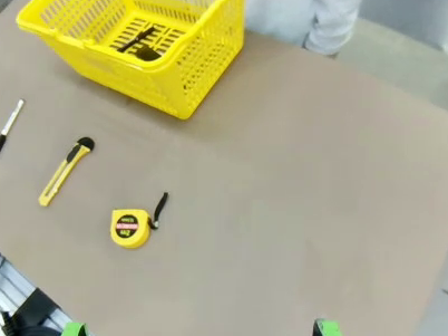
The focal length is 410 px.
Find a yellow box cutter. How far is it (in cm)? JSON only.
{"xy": [84, 146], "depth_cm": 69.5}
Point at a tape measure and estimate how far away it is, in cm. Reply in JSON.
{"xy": [132, 224], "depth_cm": 60.4}
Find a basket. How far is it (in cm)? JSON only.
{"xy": [142, 13], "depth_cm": 78.4}
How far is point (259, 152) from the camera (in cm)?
62.5
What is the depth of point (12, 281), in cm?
81.3
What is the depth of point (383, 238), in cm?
53.5
